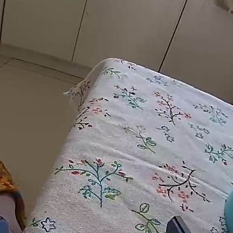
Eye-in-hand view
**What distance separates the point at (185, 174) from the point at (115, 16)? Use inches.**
35.9 inches

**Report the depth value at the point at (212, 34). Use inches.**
38.5 inches

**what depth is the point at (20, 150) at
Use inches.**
29.6 inches

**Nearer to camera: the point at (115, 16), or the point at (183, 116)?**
The point at (183, 116)

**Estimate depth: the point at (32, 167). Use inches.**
28.3 inches

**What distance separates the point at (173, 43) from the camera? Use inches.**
40.8 inches

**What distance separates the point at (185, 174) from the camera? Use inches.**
8.9 inches

